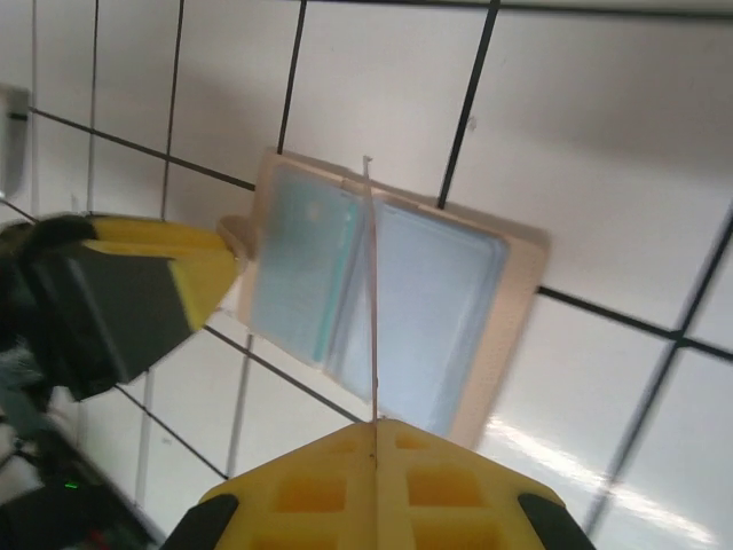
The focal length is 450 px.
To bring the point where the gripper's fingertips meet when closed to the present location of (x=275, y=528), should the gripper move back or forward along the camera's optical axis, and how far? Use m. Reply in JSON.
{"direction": "back", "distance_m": 0.035}

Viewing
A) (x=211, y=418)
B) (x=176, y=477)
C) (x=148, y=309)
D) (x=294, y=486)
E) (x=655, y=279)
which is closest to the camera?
(x=294, y=486)

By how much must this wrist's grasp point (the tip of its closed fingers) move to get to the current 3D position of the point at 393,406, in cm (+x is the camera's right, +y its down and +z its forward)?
(1.1, 2.6, 12.5)

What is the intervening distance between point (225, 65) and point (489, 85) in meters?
0.160

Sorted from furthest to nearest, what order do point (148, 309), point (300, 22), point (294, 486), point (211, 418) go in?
point (211, 418)
point (300, 22)
point (148, 309)
point (294, 486)

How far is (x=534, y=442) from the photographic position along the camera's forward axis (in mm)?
188

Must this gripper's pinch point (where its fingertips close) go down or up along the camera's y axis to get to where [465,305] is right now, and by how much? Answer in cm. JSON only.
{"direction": "up", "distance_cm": 2.4}

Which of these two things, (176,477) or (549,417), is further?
(176,477)

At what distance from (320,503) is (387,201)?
6.15 inches

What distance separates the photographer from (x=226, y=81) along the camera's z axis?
260 mm

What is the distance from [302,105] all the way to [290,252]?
7.6cm

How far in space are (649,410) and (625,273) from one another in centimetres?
5.1

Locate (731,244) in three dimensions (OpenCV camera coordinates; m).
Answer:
(0.117, -0.011, 0.144)

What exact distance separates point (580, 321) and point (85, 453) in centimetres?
46.7

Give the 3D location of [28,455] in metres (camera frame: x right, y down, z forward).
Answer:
(-0.369, 0.192, 0.489)

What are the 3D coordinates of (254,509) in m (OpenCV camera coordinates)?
(-0.015, 0.031, 0.061)

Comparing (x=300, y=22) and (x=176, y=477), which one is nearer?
(x=300, y=22)

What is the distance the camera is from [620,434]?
0.556ft

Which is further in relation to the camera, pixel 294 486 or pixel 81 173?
pixel 81 173

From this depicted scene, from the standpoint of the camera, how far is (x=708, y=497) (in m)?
0.156

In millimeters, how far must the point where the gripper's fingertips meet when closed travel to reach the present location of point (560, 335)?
113

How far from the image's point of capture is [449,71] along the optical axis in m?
0.187

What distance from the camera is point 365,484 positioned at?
66 mm

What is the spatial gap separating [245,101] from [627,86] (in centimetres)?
18.9

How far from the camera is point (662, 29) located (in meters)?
0.146

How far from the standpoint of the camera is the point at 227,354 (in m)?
0.293

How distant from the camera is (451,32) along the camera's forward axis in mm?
184
